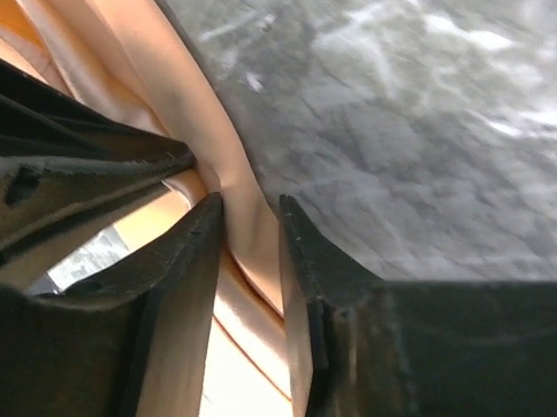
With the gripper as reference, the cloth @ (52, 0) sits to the left.
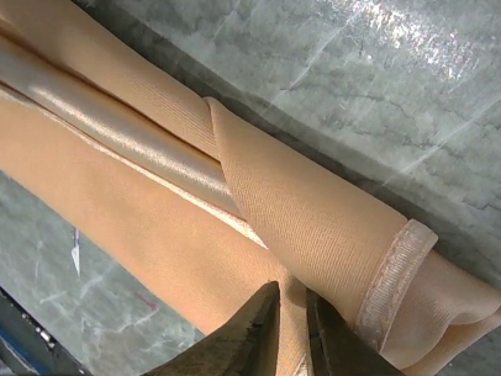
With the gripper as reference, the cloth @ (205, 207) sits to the left.
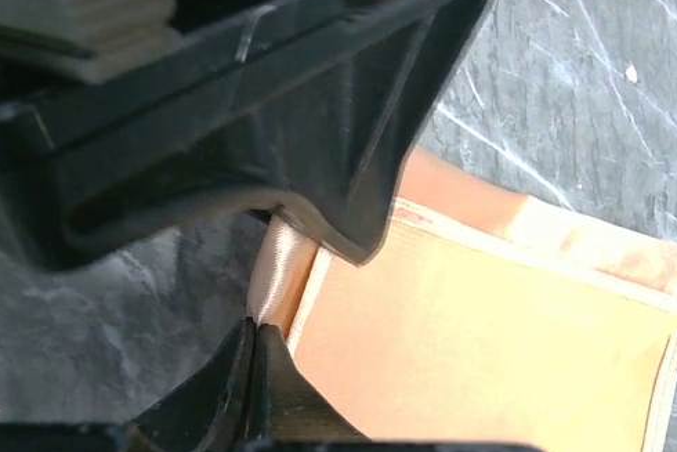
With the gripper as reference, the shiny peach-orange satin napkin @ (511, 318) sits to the right.
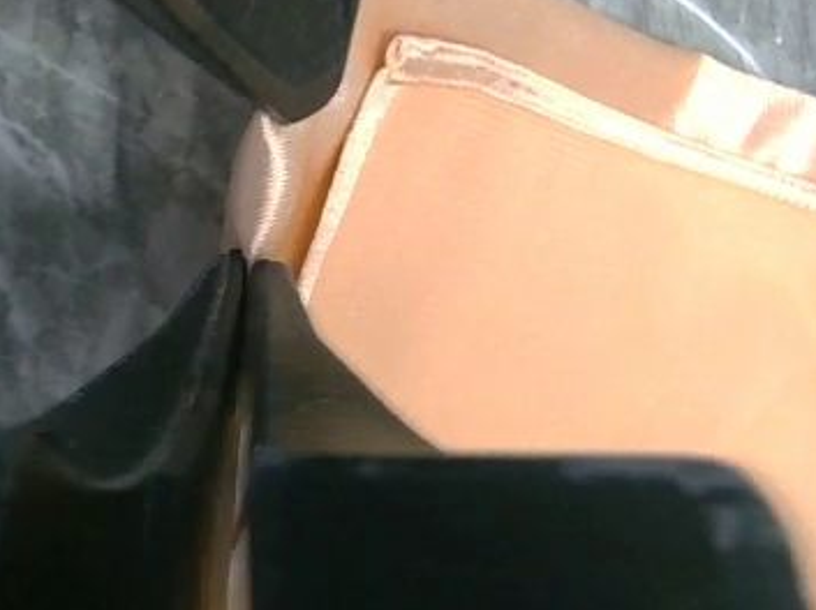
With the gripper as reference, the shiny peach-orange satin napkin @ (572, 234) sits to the right.
